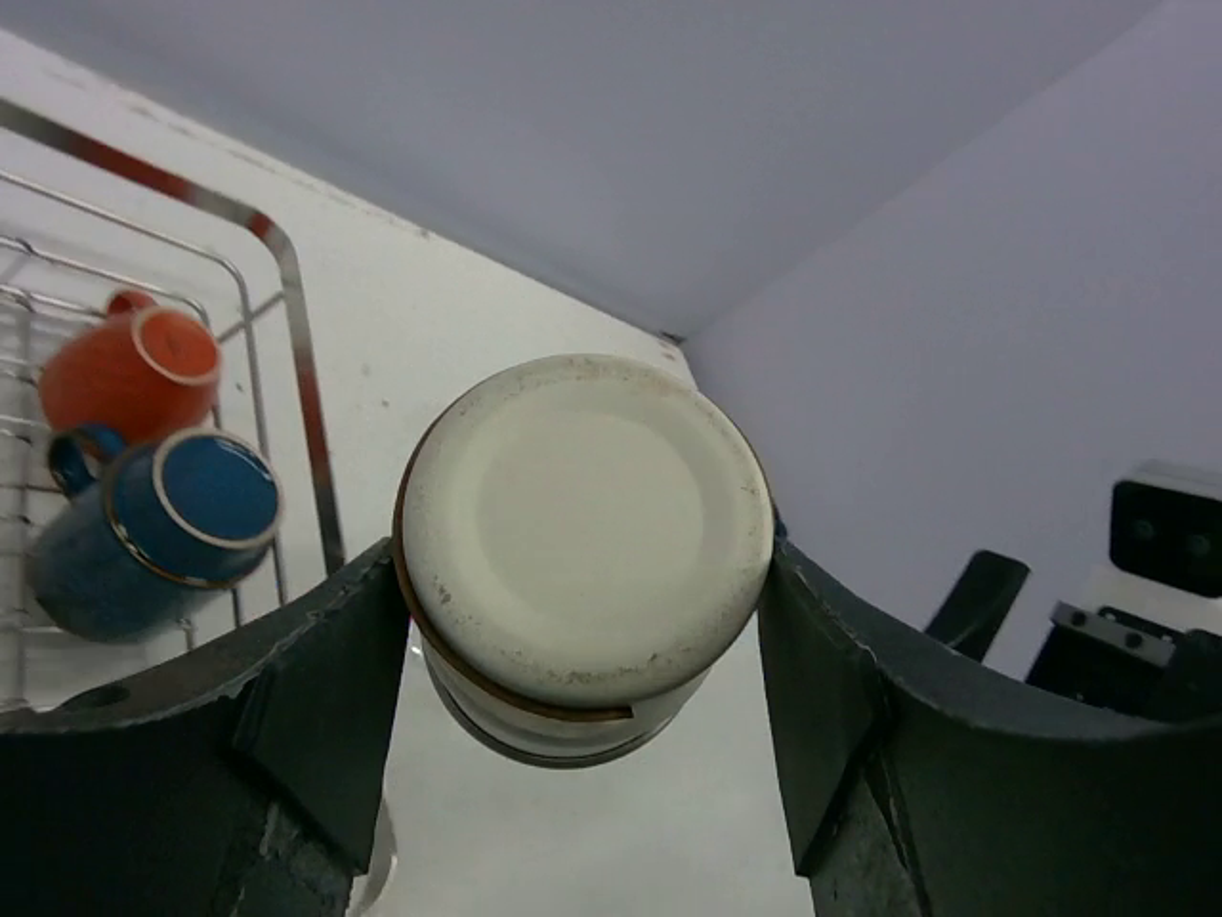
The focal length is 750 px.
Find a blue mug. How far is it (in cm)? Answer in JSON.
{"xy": [176, 520], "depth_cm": 25.2}
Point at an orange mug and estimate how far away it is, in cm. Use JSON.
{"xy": [142, 373], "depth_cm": 30.2}
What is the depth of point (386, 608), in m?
0.122
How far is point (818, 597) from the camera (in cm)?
10.6
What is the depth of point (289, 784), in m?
0.086
